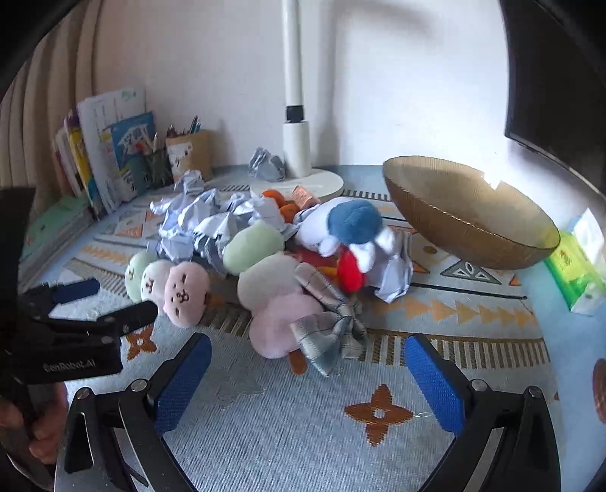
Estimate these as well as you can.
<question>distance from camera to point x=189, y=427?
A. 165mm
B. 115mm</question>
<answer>B</answer>
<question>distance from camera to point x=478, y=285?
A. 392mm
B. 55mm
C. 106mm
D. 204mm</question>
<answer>D</answer>
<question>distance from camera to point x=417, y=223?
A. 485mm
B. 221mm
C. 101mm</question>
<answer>B</answer>
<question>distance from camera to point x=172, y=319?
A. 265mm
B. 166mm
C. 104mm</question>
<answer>B</answer>
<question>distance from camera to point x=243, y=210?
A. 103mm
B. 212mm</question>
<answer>B</answer>
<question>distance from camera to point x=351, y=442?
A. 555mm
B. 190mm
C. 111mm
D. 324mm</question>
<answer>C</answer>
